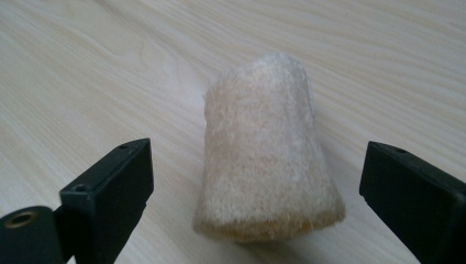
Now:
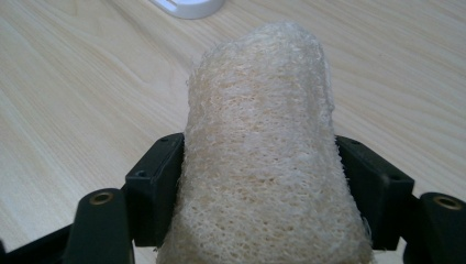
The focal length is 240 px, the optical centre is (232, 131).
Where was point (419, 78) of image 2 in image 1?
[386, 31]
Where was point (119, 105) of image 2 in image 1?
[90, 76]
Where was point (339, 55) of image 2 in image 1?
[306, 17]
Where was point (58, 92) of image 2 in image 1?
[29, 70]
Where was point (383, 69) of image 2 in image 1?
[350, 26]
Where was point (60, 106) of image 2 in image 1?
[31, 82]
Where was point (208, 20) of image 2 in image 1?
out of view
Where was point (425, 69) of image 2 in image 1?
[392, 23]
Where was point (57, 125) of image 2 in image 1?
[28, 100]
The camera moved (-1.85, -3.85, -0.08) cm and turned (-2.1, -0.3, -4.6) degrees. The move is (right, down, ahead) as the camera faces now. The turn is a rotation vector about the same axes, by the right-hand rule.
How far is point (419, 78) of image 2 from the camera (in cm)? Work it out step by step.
Match in image 1: (386, 31)
Lens distortion: small
With the camera's turn undone = (386, 31) rotated by (2.1, 0.3, 4.6) degrees = (398, 33)
Parallax in y = 33 - 78 = -45 px
Pixels from centre = 33 - 131 = -98 px
Depth = (focal length * move down - pixels from centre * move ahead) / parallax = (240 * (-3.85) - (-98) * (-0.08)) / (-45) = (-924 - 7.84) / (-45) = -931.84 / (-45) = 20.7 cm
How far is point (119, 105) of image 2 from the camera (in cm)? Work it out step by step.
Match in image 1: (90, 76)
Lens distortion: small
With the camera's turn undone = (90, 76) rotated by (2.1, 0.3, 4.6) degrees = (96, 56)
Parallax in y = 56 - 105 = -49 px
Pixels from centre = 56 - 131 = -75 px
Depth = (focal length * move down - pixels from centre * move ahead) / parallax = (240 * (-3.85) - (-75) * (-0.08)) / (-49) = (-924 - 6) / (-49) = -930 / (-49) = 19.0 cm
